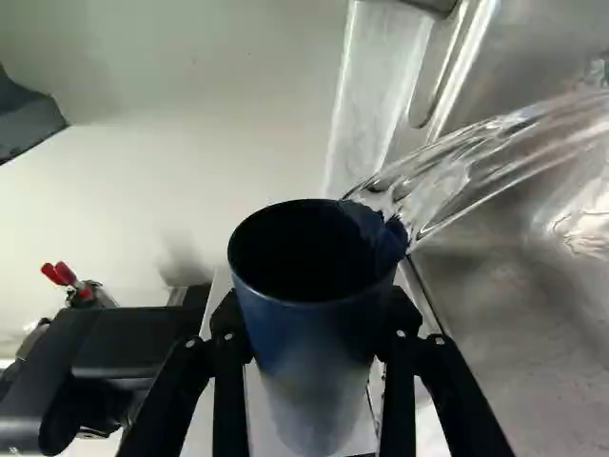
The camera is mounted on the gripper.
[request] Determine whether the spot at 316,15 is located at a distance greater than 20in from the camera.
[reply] no
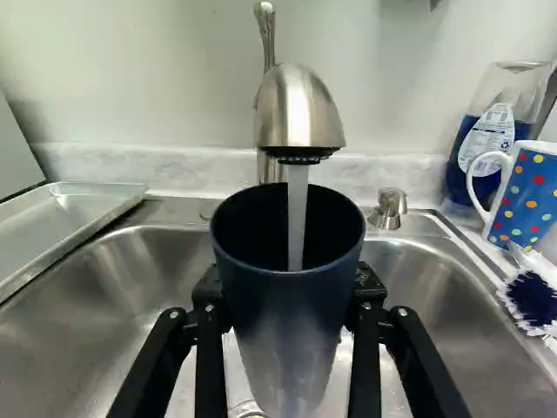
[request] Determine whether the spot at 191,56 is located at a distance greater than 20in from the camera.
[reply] no
